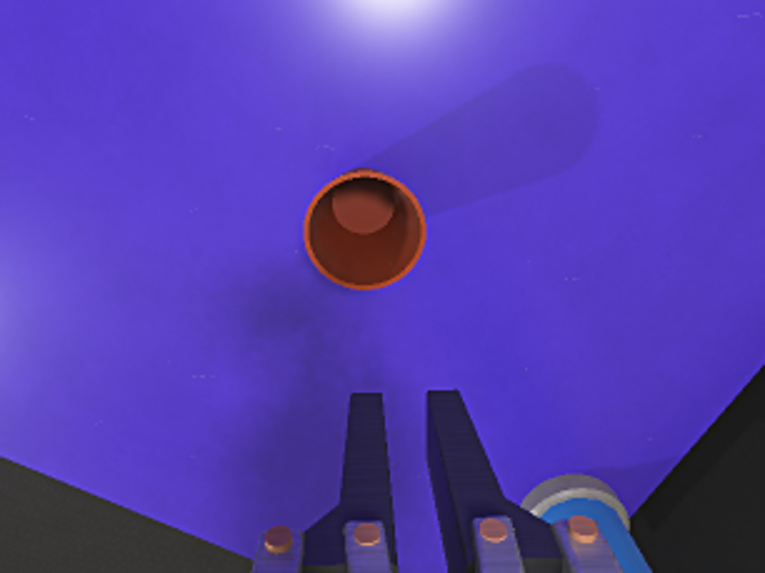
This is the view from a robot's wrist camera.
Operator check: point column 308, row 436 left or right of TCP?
left
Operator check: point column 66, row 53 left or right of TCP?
left
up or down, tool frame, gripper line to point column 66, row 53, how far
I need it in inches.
3.9 in up
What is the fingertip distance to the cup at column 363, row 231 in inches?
around 10.5 in
